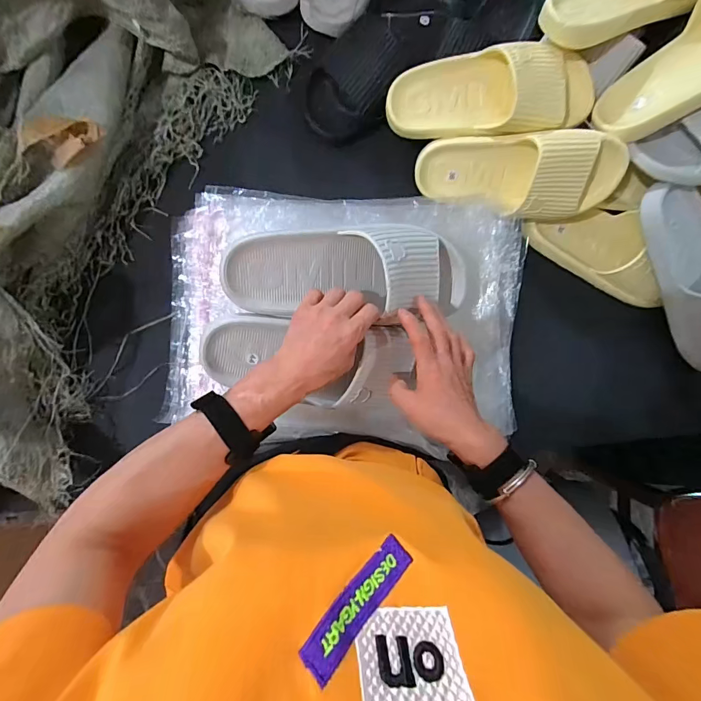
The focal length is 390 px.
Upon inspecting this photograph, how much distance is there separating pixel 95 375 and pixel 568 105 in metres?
0.676

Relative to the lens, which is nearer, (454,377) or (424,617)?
(424,617)

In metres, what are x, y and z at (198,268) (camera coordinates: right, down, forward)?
(-0.191, -0.102, 0.484)

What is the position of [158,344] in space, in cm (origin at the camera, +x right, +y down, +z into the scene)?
(-25.2, -0.8, 51.0)

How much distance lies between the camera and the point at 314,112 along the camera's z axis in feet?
1.726

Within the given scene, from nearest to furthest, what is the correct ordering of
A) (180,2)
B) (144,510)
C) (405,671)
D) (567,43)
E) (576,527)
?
(405,671) < (144,510) < (576,527) < (567,43) < (180,2)

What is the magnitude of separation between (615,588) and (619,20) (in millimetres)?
571

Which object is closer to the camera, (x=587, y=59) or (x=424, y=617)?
(x=424, y=617)

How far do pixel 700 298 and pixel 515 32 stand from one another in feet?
1.412

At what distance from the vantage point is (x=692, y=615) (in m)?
0.227

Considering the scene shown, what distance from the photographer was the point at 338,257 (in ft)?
1.395

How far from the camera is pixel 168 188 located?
507 millimetres

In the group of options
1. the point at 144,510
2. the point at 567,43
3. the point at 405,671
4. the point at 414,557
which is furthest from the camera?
the point at 567,43

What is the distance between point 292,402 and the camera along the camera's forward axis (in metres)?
0.355

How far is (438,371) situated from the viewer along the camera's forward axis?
1.260 ft

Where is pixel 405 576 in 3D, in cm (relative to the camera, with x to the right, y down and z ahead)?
(2.5, 10.3, 17.6)

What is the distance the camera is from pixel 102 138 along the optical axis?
44.2 cm

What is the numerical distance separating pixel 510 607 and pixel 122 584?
255 millimetres

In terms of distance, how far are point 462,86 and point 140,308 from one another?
1.624 feet

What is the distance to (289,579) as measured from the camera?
0.166 m

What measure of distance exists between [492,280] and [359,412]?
0.240 metres

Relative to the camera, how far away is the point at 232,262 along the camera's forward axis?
0.395 metres

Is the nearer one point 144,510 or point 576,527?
point 144,510
